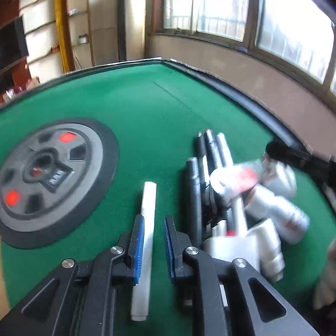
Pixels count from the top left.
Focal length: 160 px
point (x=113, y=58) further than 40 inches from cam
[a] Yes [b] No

[a] Yes

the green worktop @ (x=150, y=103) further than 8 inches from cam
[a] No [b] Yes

[b] Yes

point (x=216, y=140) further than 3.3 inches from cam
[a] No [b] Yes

[b] Yes

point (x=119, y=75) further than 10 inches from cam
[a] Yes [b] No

[a] Yes

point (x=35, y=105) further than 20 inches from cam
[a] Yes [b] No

[b] No

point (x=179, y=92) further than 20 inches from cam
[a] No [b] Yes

[a] No

